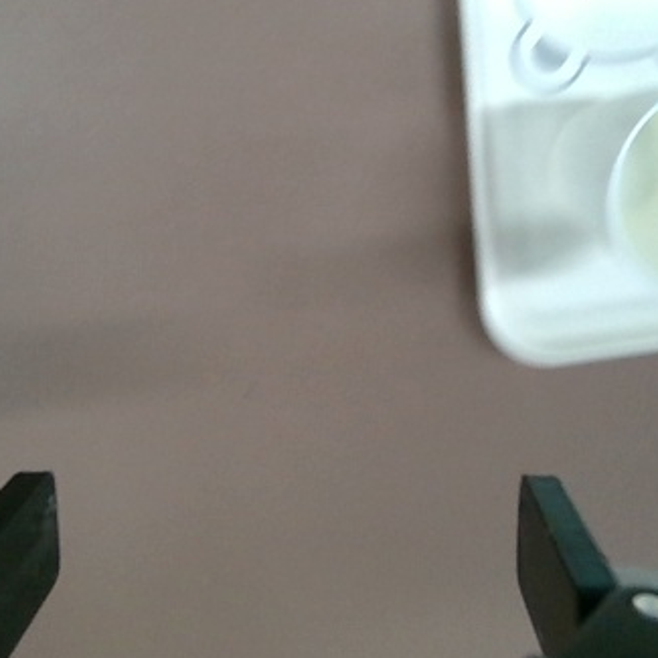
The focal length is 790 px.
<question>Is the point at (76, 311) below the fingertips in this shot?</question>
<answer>No.</answer>
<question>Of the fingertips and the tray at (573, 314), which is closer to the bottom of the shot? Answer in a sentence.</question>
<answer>The fingertips are closer to the bottom edge than the tray at (573, 314).</answer>
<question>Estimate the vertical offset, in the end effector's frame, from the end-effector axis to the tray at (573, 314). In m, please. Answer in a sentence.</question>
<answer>Nudge it 0.004 m up.</answer>
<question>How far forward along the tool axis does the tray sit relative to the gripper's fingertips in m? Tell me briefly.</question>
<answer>0.186 m ahead.</answer>
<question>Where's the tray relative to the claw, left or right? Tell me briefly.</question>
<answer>Right for the tray.</answer>
